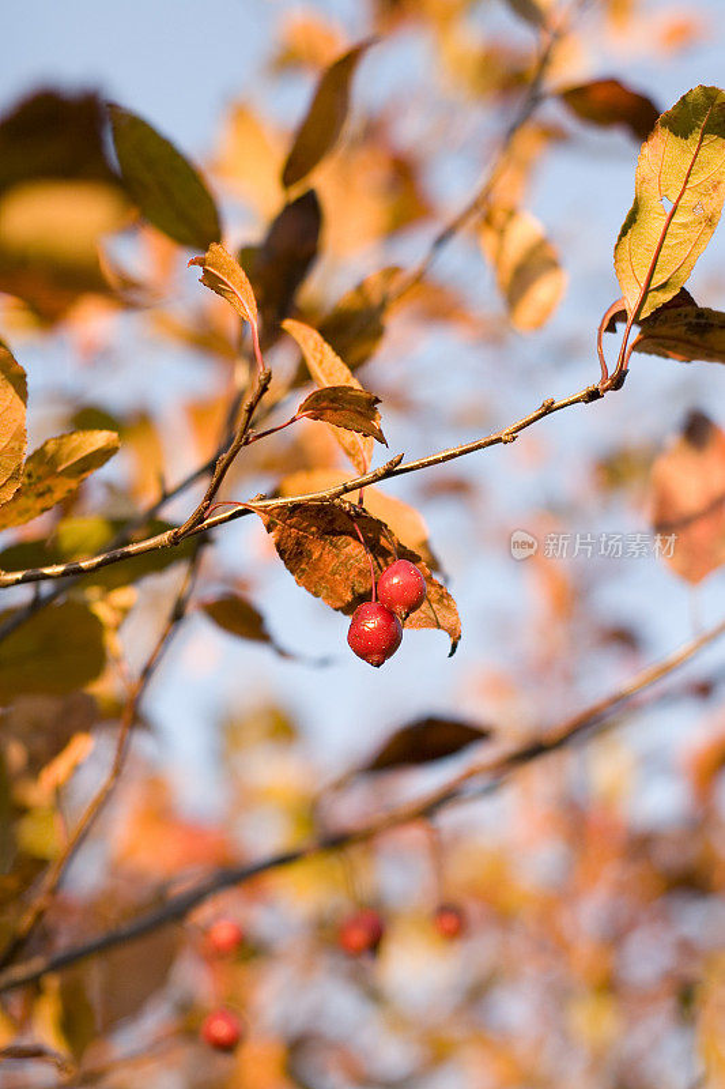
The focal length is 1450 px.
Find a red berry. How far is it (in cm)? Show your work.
Location: (374, 633)
Edge pixels: (372, 602), (377, 667)
Size in the image = sqrt((377 - 372)**2 + (667 - 602)**2) = 65 px
Physical size ~ 1.2 cm
Depth = focal length * physical size / size in the image = 1450 * 1.2 / 65 = 26.8 cm
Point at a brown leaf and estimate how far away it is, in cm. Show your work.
Location: (347, 561)
Edge pixels: (260, 511), (460, 621)
Size in the image = sqrt((460 - 260)**2 + (621 - 511)**2) = 228 px
Physical size ~ 4.4 cm
Depth = focal length * physical size / size in the image = 1450 * 4.4 / 228 = 28.0 cm
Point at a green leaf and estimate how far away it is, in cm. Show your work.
Location: (323, 117)
Edge pixels: (287, 188), (370, 38)
Size in the image = sqrt((370 - 287)**2 + (188 - 38)**2) = 171 px
Physical size ~ 4.3 cm
Depth = focal length * physical size / size in the image = 1450 * 4.3 / 171 = 36.5 cm
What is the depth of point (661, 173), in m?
0.27
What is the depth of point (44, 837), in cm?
43.4
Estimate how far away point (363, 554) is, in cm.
28.4
